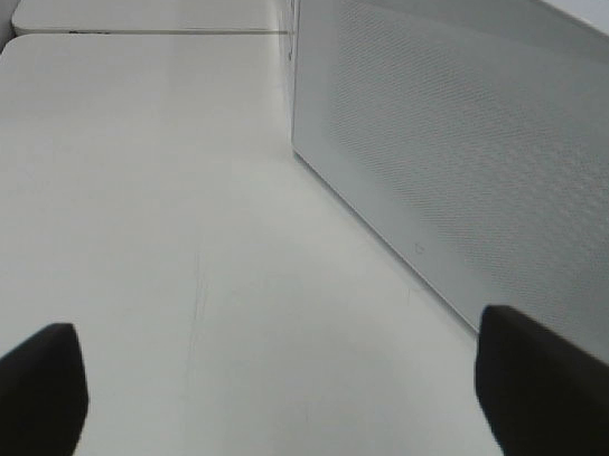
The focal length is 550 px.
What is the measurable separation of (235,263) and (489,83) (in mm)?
247

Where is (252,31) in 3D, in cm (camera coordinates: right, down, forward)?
(-6.7, -25.1, 70.2)

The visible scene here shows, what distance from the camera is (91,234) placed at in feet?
1.568

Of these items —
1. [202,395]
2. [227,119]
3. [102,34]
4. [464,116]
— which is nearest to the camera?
[464,116]

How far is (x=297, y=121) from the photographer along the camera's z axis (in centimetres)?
52.2

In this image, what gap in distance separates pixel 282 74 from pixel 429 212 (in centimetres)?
31.4

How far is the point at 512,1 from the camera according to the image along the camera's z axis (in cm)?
27.8

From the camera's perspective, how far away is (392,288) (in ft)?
1.488

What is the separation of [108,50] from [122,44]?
0.022m

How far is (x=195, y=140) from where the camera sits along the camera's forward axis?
56.3 centimetres

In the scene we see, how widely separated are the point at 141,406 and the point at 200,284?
10.6 cm

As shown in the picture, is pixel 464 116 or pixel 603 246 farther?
pixel 464 116

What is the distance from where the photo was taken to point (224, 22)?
71.2cm

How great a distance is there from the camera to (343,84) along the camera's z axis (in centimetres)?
43.3

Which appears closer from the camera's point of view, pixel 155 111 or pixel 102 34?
pixel 155 111

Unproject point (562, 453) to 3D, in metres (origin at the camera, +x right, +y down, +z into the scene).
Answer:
(0.042, 0.037, 0.093)

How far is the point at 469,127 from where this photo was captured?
0.340m

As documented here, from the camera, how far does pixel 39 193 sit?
0.506m

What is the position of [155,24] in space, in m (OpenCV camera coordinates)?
(-0.192, -0.263, 0.704)

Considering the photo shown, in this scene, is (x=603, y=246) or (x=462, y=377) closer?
(x=603, y=246)

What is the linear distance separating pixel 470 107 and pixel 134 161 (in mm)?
337

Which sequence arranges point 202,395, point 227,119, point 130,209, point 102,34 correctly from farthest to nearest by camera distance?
point 102,34 → point 227,119 → point 130,209 → point 202,395

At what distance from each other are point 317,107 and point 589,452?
0.420m
